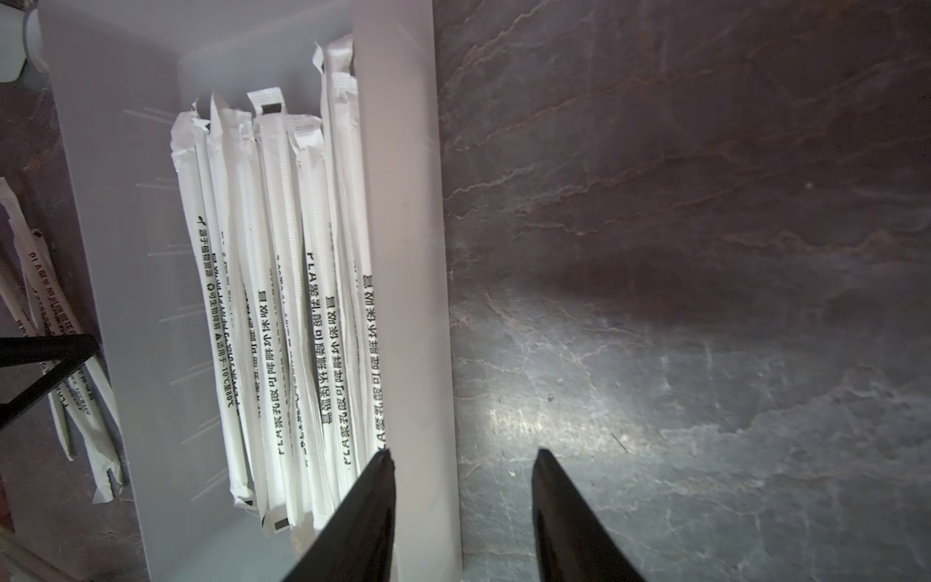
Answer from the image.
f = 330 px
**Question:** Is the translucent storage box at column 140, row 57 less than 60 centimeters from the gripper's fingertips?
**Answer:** Yes.

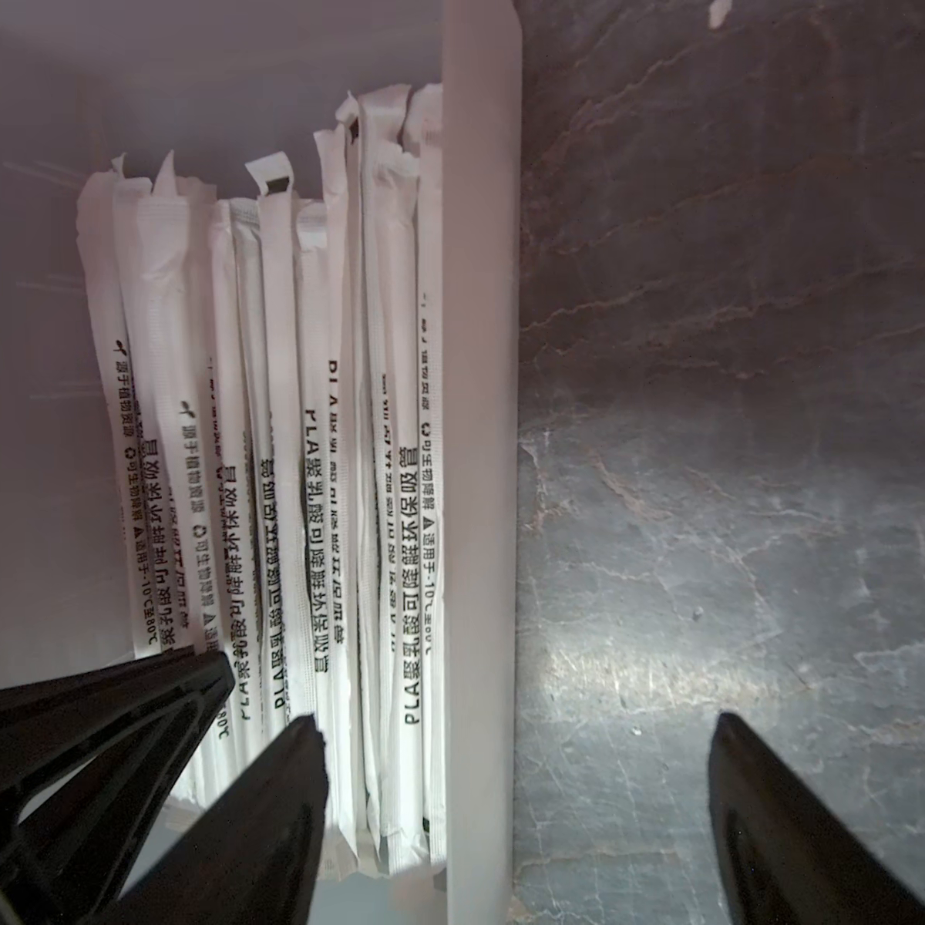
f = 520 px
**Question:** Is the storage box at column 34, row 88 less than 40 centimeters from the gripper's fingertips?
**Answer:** Yes.

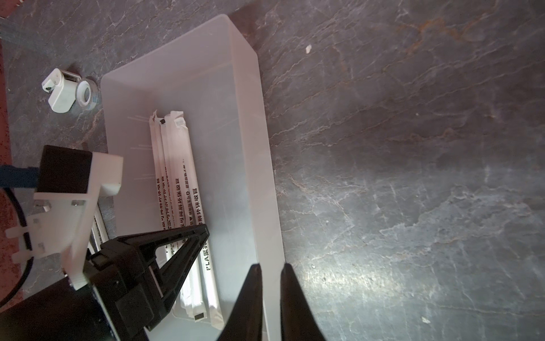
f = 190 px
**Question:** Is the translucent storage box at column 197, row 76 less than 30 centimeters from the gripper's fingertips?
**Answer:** Yes.

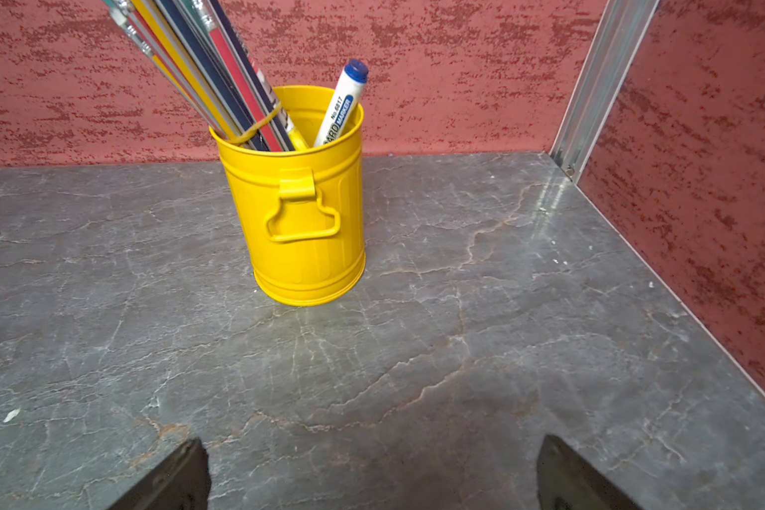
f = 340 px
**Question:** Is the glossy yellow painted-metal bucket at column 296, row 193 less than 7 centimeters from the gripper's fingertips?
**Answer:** No.

